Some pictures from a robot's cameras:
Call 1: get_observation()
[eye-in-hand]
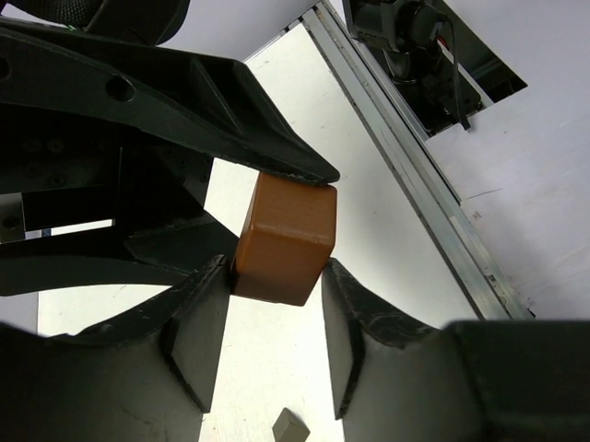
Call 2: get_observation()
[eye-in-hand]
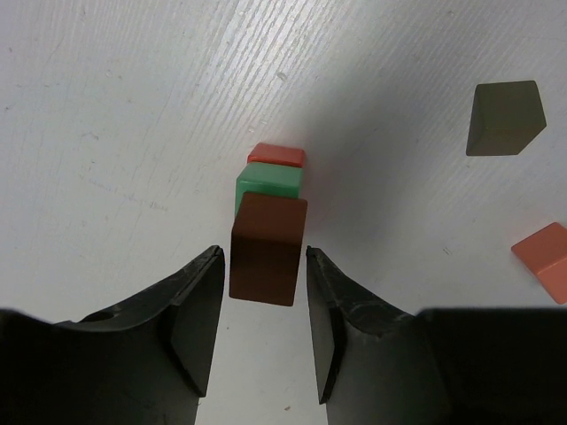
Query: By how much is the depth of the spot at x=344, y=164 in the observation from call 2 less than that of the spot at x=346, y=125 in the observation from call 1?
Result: 29.4 centimetres
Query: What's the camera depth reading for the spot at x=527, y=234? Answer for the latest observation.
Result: 21.7 centimetres
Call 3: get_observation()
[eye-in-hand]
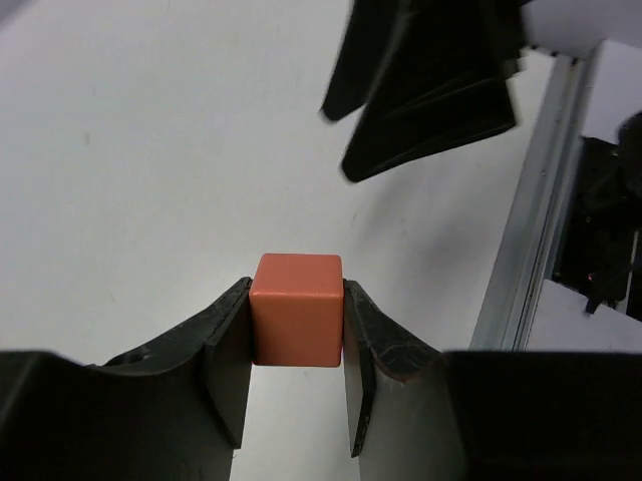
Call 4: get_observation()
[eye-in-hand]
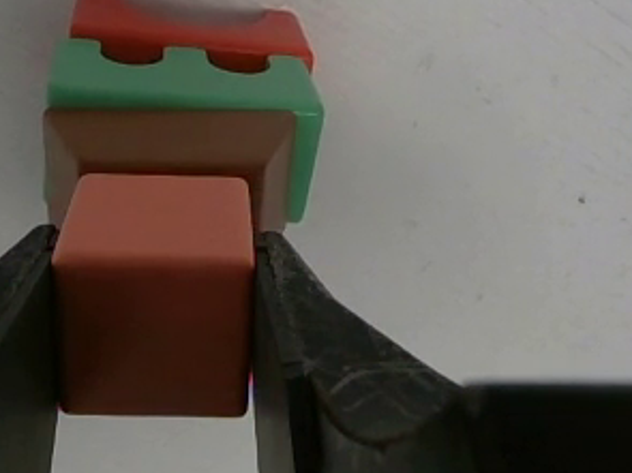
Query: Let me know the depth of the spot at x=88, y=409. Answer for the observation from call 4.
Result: 13.7 centimetres
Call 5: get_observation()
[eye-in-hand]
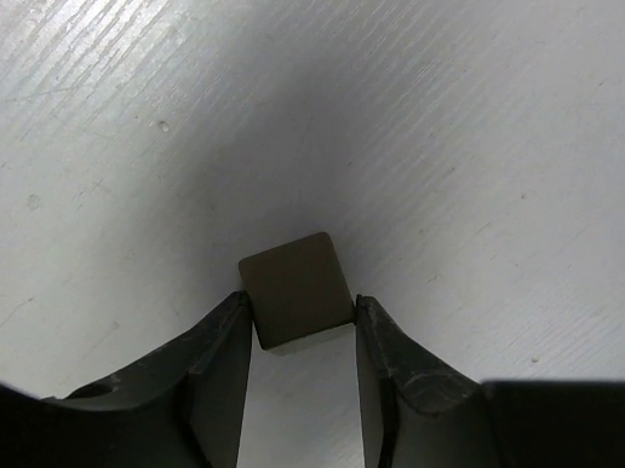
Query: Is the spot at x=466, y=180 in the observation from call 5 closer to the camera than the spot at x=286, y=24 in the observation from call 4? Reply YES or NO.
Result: YES
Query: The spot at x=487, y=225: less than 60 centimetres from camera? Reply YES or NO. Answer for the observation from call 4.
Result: YES
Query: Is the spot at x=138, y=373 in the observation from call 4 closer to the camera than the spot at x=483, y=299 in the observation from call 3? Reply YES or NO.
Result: YES
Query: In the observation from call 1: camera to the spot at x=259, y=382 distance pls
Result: 44.3 centimetres
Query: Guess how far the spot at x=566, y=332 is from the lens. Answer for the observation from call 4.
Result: 31.1 centimetres
